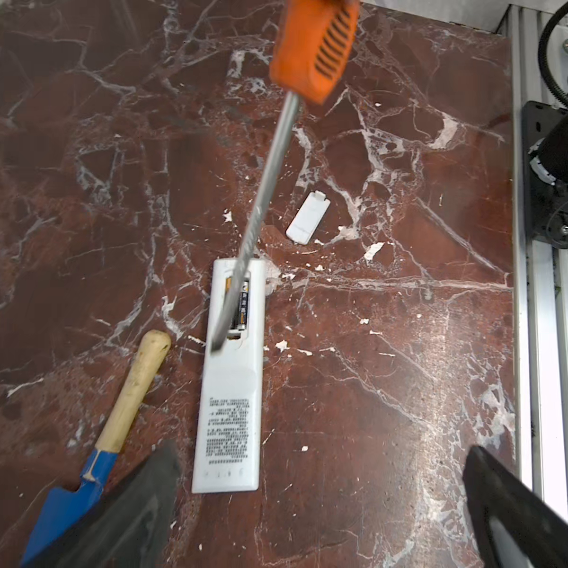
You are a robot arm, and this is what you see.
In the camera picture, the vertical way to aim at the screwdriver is up.
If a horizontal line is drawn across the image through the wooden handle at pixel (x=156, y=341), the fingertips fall below it.
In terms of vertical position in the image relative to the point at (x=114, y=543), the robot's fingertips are further up.
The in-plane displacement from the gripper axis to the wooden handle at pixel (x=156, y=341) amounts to 134 millimetres left and 74 millimetres down.
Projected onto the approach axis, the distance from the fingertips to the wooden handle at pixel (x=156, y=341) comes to 159 millimetres.
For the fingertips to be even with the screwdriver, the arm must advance 45 millimetres.
